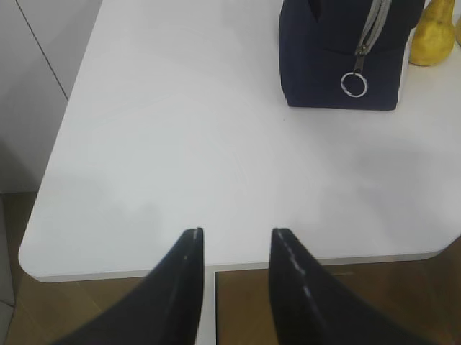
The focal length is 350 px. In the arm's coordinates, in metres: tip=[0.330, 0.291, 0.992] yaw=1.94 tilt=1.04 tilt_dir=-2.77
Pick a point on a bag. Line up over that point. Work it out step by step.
Bag: pixel (338, 54)
Where the gripper would land: below the image
Error right in the image ≈ 0.109 m
Error up in the image ≈ 0.270 m
Image right, in the arm's axes = (cos(yaw), sin(yaw)) = (cos(1.94), sin(1.94)) = (-0.361, 0.933)
Image up, in the arm's axes = (-sin(yaw), cos(yaw)) = (-0.933, -0.361)
Move = error right × image right + error up × image up = 0.109 × (-0.361, 0.933) + 0.270 × (-0.933, -0.361) = (-0.291, 0.004) m
New position = tip + move = (0.330, 0.291) + (-0.291, 0.004) = (0.039, 0.295) m
Length of the move = √((-0.291)² + 0.004²) = 0.291 m
Lined up before the move (within 0.02 m)? 0.291 ≥ 0.02, so no
